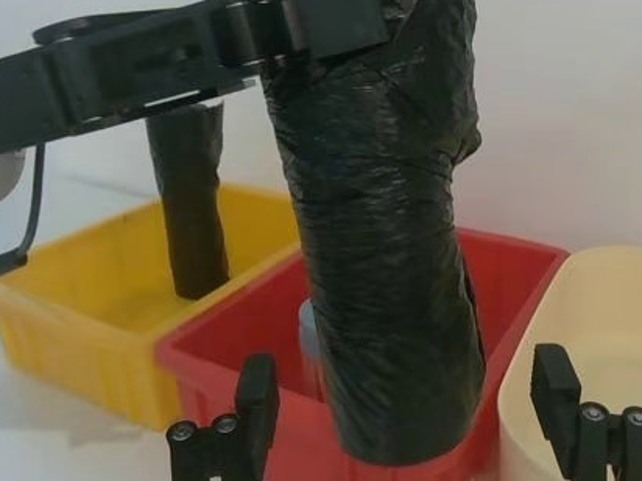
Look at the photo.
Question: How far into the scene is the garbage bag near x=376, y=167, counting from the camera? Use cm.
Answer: 14.5 centimetres or so.

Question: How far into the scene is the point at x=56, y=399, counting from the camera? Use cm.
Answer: 41.6 centimetres or so.

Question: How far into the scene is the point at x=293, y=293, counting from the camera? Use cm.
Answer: 43.1 centimetres or so.

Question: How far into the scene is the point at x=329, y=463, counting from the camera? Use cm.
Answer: 29.2 centimetres or so.

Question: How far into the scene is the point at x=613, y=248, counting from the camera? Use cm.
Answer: 39.8 centimetres or so.

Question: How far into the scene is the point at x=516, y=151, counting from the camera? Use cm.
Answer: 47.3 centimetres or so.

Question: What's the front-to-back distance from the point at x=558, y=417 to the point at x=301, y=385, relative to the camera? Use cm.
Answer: 26.1 centimetres, approximately.

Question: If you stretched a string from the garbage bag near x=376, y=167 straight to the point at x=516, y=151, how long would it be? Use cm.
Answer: Roughly 36.1 centimetres.

